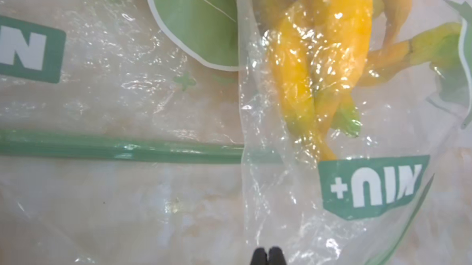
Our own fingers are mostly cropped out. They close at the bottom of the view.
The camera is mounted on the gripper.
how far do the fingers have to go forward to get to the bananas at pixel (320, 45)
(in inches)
Approximately 3.6 inches.
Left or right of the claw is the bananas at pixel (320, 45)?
Right, as far as I can tell.
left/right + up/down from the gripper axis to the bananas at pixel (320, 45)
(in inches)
It's 1.2 inches right and 2.0 inches up in the gripper's frame.
